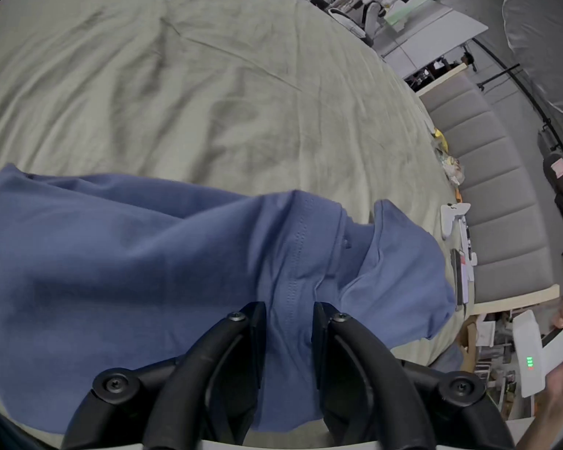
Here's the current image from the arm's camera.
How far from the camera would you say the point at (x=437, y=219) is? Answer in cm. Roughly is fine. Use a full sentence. The camera is separated from the point at (x=437, y=219) by 39 cm.
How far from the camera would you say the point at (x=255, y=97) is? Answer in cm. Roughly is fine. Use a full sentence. The camera is separated from the point at (x=255, y=97) by 17 cm.
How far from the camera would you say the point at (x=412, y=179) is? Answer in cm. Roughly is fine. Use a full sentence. The camera is separated from the point at (x=412, y=179) by 35 cm.
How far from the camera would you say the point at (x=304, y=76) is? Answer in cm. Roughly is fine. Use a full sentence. The camera is separated from the point at (x=304, y=76) by 23 cm.
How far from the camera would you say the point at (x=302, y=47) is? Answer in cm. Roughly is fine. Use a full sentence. The camera is separated from the point at (x=302, y=47) by 27 cm.
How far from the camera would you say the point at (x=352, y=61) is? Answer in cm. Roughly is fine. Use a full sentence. The camera is separated from the point at (x=352, y=61) by 40 cm.
